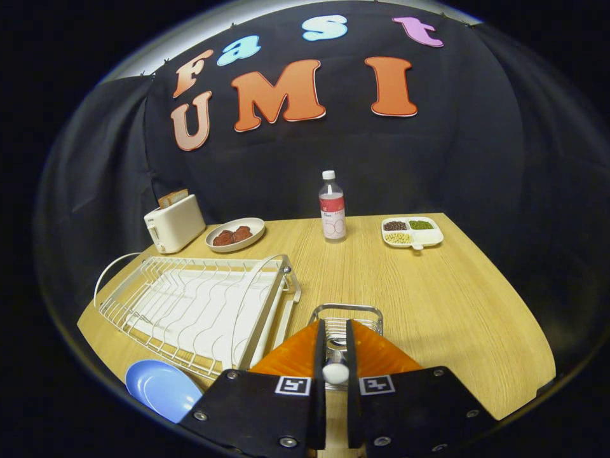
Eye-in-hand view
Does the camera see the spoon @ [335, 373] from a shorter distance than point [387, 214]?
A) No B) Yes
B) Yes
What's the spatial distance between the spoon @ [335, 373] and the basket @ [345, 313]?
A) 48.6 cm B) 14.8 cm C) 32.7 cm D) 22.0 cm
D) 22.0 cm
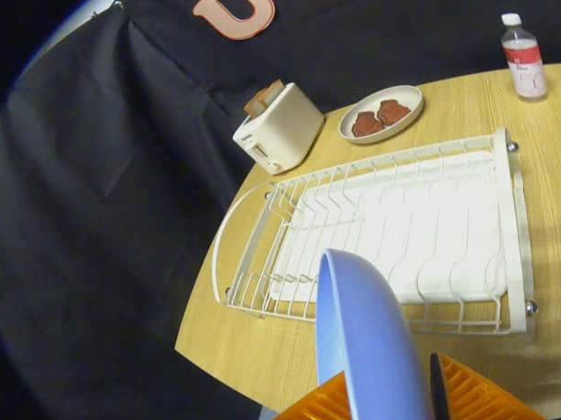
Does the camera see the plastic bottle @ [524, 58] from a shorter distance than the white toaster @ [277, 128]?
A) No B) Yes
B) Yes
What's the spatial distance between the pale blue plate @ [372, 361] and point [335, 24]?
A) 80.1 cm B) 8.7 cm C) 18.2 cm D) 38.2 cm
A) 80.1 cm
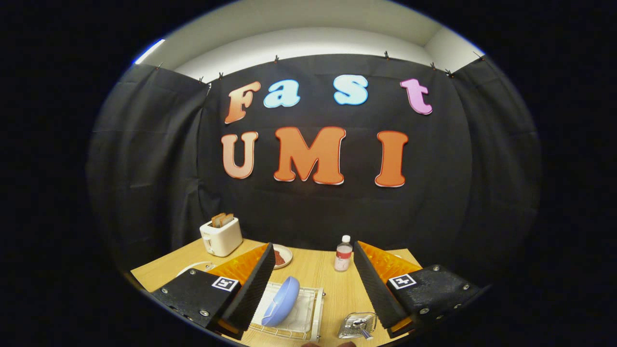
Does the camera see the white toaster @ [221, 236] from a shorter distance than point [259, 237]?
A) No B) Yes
B) Yes
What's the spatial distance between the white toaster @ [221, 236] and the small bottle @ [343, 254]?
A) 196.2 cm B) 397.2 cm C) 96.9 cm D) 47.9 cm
D) 47.9 cm
